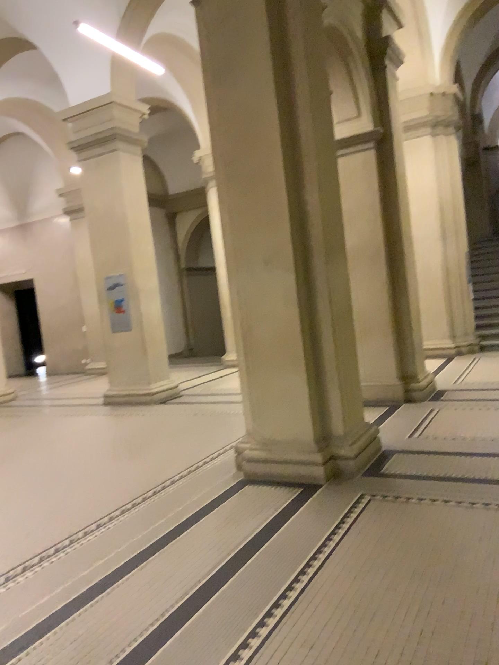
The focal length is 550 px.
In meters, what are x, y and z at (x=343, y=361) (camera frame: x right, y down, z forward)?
(0.76, 0.29, 4.45)

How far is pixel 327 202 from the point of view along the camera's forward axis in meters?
4.49

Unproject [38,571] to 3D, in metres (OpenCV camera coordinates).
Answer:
(-1.22, 1.44, 3.23)

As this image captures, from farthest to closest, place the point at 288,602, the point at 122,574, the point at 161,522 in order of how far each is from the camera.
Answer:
the point at 161,522 → the point at 122,574 → the point at 288,602

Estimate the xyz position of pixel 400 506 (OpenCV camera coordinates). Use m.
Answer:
(0.99, 1.18, 3.59)

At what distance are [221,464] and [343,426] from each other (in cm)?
121

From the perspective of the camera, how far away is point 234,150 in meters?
4.36

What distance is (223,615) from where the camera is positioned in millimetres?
2557

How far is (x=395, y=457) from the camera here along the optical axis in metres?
4.61

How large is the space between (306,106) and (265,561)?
328 centimetres

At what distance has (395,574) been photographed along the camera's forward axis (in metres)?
2.75

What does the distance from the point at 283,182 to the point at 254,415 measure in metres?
1.88

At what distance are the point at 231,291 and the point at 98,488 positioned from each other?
200 cm

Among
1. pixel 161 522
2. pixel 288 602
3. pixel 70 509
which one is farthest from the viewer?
pixel 70 509

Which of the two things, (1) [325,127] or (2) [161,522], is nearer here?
(2) [161,522]

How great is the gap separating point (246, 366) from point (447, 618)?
8.22 feet

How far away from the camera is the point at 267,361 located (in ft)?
14.5

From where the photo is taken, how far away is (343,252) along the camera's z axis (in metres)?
4.63

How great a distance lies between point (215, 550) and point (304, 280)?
207 centimetres

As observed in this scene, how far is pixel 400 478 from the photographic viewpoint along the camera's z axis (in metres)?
4.13

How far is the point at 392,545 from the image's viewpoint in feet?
10.0

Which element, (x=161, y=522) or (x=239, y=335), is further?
(x=239, y=335)
